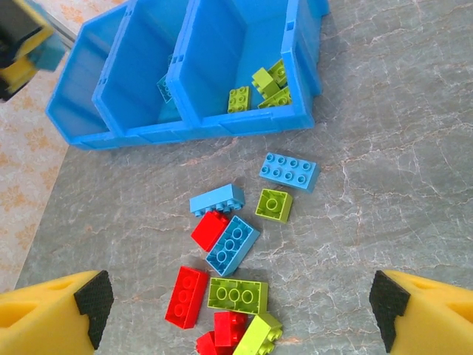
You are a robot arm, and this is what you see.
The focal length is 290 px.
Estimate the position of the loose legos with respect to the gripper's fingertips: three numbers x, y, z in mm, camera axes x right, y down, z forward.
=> (-10, 49, 250)
